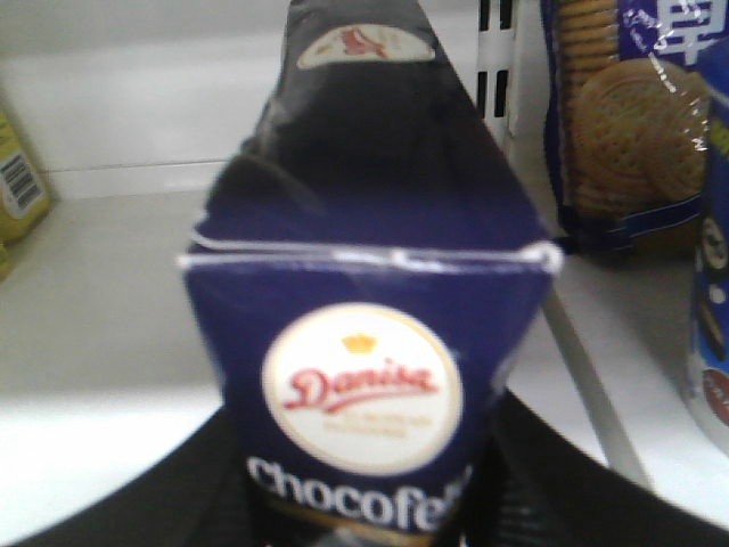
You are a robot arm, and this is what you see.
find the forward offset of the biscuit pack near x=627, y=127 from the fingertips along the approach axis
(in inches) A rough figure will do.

5 in

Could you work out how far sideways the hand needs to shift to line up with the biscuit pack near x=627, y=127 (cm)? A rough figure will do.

10 cm to the right

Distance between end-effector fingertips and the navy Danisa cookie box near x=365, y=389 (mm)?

60 mm

